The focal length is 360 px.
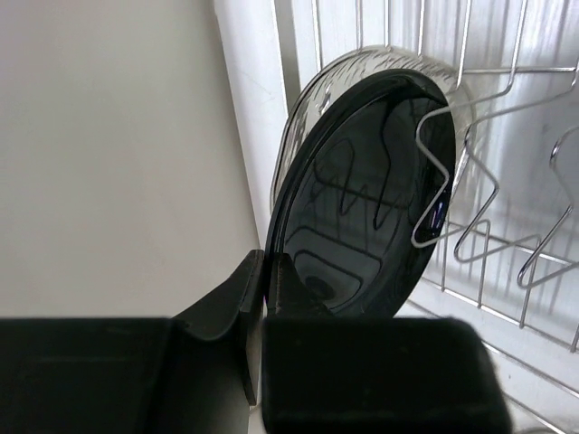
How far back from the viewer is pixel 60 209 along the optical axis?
0.421m

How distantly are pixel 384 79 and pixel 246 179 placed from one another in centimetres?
43.0

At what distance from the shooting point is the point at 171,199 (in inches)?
19.75

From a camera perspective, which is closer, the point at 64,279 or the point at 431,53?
the point at 431,53

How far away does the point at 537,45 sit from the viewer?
0.203 meters

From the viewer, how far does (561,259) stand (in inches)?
9.25

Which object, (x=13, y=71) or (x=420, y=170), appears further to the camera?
(x=13, y=71)

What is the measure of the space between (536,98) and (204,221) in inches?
17.12

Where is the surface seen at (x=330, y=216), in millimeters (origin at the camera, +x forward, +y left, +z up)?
(169, -23, 2)

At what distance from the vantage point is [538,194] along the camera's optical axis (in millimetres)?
232

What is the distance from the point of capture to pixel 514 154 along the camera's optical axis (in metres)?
0.235

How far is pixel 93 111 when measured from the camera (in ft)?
1.361

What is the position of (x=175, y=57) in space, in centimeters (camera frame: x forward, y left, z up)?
(45.3, 13.7, 21.0)

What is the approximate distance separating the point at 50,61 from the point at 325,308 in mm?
435

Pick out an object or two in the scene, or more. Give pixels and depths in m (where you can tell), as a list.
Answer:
- glossy black plate (362,199): 0.177 m
- V-shaped wire dividers (484,209)

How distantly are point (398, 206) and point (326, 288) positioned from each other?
60 millimetres

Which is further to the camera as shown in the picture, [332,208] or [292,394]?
[332,208]

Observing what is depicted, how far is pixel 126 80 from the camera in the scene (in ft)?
1.399
